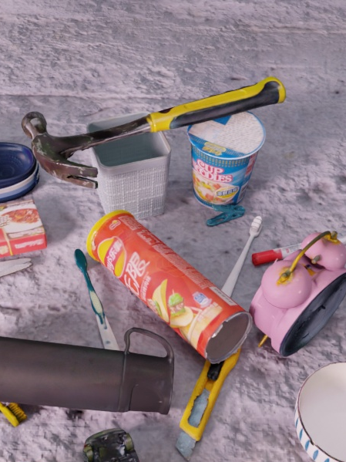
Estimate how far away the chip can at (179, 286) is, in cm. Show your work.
Edge pixels: (94, 223), (239, 347)
True size across the line of sight ≈ 21.8 cm
Size in pixels = √((239 - 94)² + (347 - 223)²) = 191 px
Focal length ≈ 710 px
Depth = focal length · true size / size in pixels = 710 · 21.8 / 191 = 81.0 cm
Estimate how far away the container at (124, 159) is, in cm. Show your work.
Edge pixels: (137, 112), (137, 218)
True size across the line of sight ≈ 13.5 cm
Size in pixels = 218 - 112 = 106 px
Depth = focal length · true size / size in pixels = 710 · 13.5 / 106 = 90.4 cm
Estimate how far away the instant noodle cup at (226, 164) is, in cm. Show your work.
Edge pixels: (230, 115), (229, 205)
True size across the line of sight ≈ 11.6 cm
Size in pixels = √((230 - 229)² + (205 - 115)²) = 90 px
Depth = focal length · true size / size in pixels = 710 · 11.6 / 90 = 91.5 cm
